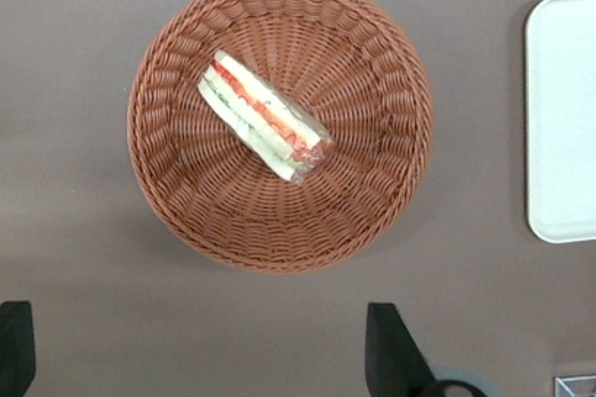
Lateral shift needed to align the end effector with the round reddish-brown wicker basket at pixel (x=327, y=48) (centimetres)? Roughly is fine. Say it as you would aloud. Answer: Ten centimetres right.
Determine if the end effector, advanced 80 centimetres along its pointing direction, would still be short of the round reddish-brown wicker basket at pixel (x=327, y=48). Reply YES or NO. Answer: NO.
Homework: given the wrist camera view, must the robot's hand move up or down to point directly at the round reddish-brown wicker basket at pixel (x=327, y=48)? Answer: Up.
